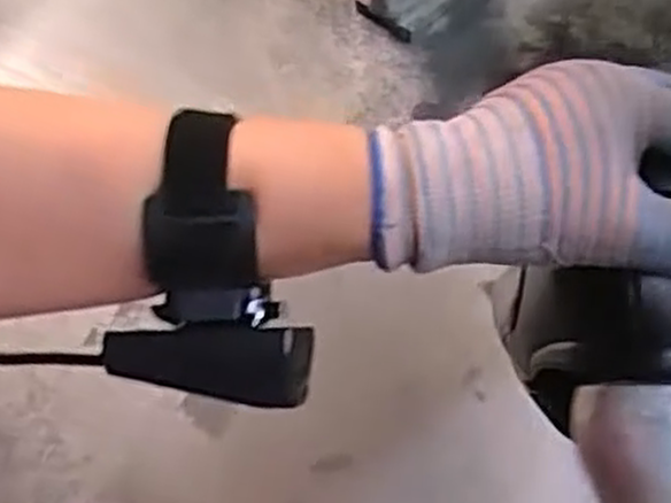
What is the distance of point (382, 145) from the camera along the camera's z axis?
31.2 cm

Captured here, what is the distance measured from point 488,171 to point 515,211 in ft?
0.06

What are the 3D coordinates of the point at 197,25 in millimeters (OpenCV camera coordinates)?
(-115, -192, 783)

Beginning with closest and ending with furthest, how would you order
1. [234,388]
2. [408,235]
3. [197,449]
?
[408,235], [234,388], [197,449]

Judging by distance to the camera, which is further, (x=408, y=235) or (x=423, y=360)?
(x=423, y=360)

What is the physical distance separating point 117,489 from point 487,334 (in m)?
0.24

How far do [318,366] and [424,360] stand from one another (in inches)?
2.67

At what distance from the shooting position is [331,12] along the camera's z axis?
75.7cm

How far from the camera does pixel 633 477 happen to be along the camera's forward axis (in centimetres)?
30.5

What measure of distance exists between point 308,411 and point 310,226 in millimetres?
296

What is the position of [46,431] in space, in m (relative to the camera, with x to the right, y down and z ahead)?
(-0.172, 0.108, 0.595)

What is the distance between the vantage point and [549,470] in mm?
568

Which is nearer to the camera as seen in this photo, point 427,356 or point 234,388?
point 234,388

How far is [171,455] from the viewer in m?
0.59

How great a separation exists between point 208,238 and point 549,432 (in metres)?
0.34

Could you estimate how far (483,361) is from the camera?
1.942 ft

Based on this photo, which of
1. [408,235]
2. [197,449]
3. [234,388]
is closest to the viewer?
[408,235]

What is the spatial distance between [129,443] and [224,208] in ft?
1.07

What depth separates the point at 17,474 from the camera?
585 millimetres

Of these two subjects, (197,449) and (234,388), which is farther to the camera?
(197,449)

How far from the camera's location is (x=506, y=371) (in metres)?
0.59

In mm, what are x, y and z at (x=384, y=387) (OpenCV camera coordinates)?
(33, 87, 592)

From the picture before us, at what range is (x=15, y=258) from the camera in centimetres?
30.9
